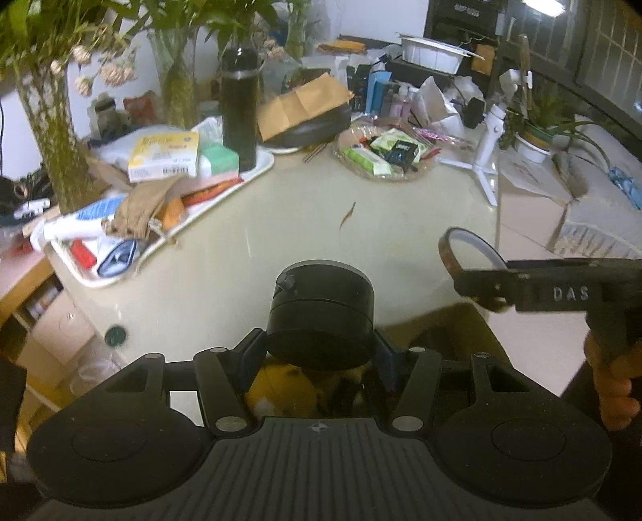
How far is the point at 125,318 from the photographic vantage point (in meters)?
0.312

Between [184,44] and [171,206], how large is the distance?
32.6cm

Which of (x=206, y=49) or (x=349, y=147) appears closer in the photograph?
(x=349, y=147)

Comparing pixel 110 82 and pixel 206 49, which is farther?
pixel 206 49

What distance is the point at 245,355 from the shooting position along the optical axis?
11.9 cm

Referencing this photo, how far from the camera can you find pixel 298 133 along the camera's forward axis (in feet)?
1.851

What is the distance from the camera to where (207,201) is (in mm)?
462

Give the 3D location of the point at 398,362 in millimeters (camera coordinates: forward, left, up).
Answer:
(110, -31, -37)

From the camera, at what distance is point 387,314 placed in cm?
35.4

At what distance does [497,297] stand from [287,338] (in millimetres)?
131

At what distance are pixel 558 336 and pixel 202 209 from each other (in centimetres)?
126.9

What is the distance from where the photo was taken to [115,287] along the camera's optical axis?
1.116 ft

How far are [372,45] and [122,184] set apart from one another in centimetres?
136.6

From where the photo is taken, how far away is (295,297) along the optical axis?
0.138 meters

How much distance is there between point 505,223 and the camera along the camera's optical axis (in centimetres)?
124.5

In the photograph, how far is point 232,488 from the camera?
41 millimetres

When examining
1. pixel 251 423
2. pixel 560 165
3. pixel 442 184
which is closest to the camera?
pixel 251 423

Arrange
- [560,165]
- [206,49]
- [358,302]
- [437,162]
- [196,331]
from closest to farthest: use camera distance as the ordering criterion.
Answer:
[358,302] → [196,331] → [437,162] → [206,49] → [560,165]

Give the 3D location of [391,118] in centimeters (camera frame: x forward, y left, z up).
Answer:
(68.2, -18.9, 38.2)

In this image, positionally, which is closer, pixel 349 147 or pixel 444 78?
pixel 349 147

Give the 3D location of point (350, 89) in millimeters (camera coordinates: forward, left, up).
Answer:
(761, -95, 522)

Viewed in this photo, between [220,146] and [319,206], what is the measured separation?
0.715ft

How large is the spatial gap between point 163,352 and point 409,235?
1.275 ft
